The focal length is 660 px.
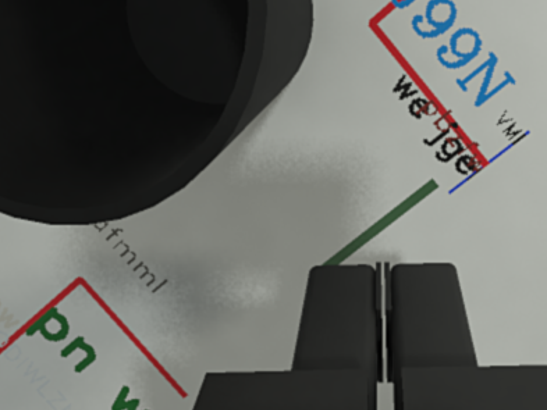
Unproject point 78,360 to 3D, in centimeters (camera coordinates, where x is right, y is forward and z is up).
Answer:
(-6.0, 22.6, -4.9)

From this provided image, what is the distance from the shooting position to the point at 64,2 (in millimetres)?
169

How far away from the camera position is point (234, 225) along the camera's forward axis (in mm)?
199

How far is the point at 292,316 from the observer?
200 millimetres

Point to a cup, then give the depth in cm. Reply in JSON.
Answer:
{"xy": [61, 21], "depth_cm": 16.8}

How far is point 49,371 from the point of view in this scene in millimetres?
230

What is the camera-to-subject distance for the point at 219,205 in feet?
0.651

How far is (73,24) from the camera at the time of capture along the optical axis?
17.1cm

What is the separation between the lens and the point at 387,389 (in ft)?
0.646

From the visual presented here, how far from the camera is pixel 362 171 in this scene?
183 mm

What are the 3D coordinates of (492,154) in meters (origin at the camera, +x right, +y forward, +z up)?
(0.058, 0.171, 0.013)
